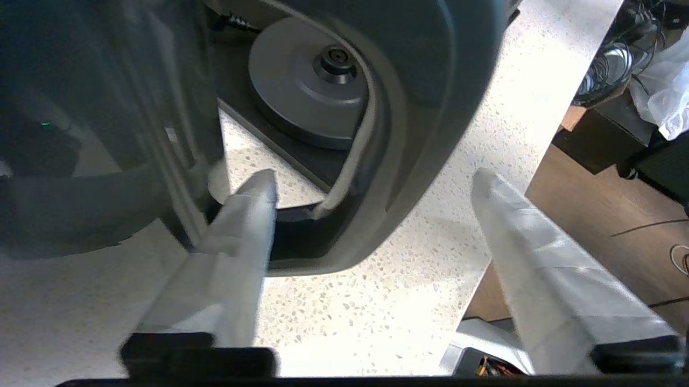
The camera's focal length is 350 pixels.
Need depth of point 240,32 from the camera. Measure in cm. 32.3 cm.
